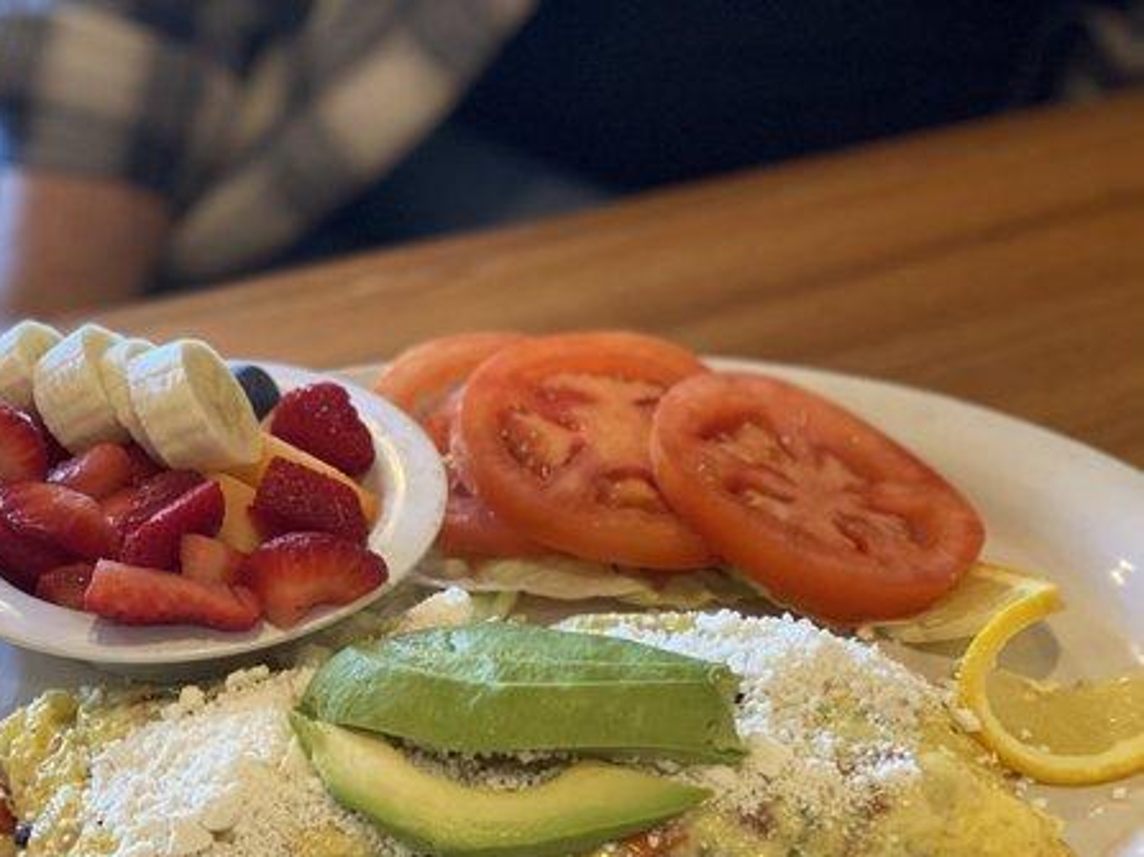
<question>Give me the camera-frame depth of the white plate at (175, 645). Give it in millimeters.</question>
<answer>Maybe 506 mm.</answer>
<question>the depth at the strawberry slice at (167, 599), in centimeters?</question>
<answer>It's roughly 50 cm from the lens.</answer>
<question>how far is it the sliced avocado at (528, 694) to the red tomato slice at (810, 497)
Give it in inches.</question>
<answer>Approximately 5 in.</answer>
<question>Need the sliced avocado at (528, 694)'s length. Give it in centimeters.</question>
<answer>It comes to about 8 cm.</answer>
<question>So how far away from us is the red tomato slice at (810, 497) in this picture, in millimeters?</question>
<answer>575 mm or so.</answer>
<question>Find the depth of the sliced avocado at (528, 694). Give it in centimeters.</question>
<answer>The camera is 47 cm from the sliced avocado at (528, 694).</answer>
